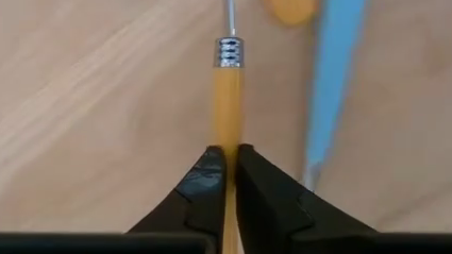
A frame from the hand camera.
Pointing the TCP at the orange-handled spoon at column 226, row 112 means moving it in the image up.
